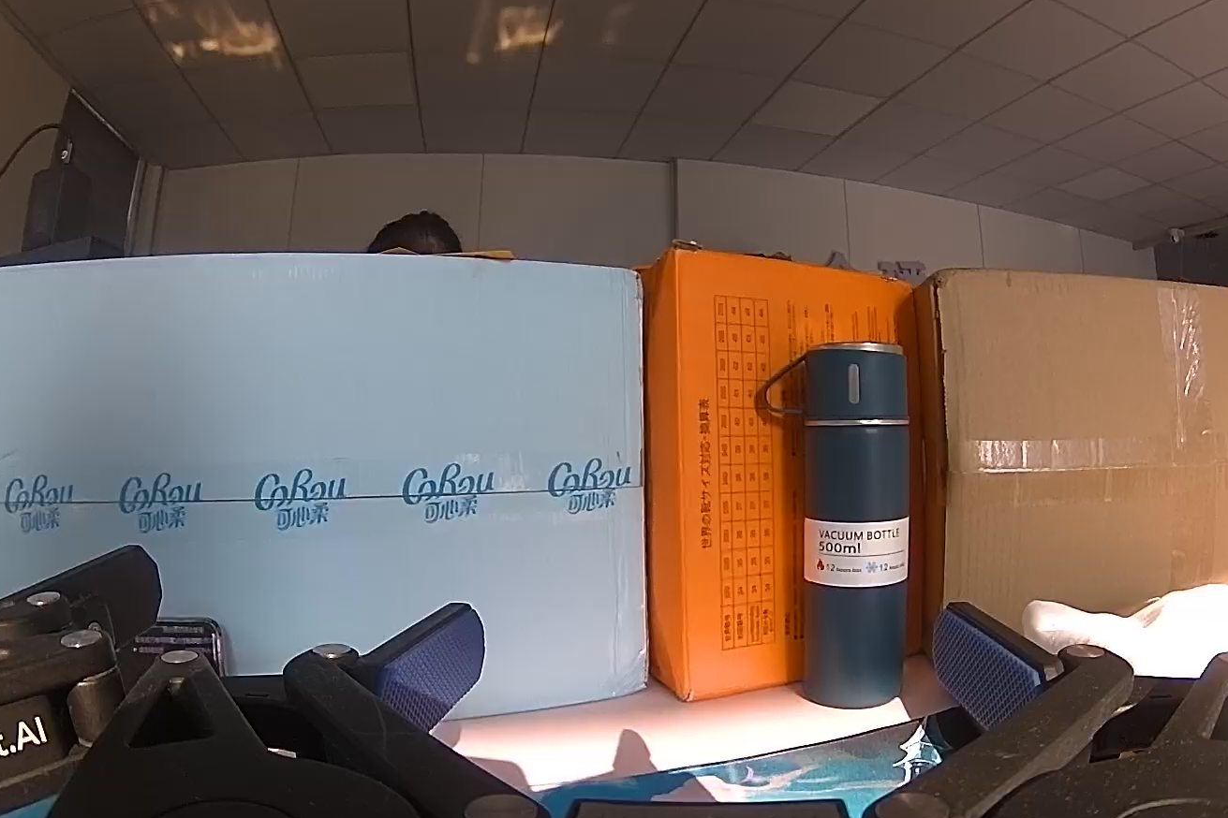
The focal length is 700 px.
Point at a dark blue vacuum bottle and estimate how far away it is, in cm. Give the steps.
Location: (855, 531)
Opposite edges: (804, 525), (909, 524)
Span in pixels = √((909 − 804)² + (525 − 524)²) = 105 px
Real span ≈ 6.3 cm
Depth = focal length × real span / span in pixels = 700 × 6.3 / 105 = 42.0 cm
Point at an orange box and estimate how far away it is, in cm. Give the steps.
Location: (719, 493)
Opposite edges: (776, 256), (785, 683)
Span in pixels = √((785 − 776)² + (683 − 256)²) = 427 px
Real span ≈ 28.1 cm
Depth = focal length × real span / span in pixels = 700 × 28.1 / 427 = 46.1 cm
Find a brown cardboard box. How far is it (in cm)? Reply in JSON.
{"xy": [1131, 437], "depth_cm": 42.8}
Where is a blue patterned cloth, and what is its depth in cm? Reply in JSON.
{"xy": [729, 774], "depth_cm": 31.3}
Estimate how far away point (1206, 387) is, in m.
0.426
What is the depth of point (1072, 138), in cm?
341.0
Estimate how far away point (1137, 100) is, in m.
2.800
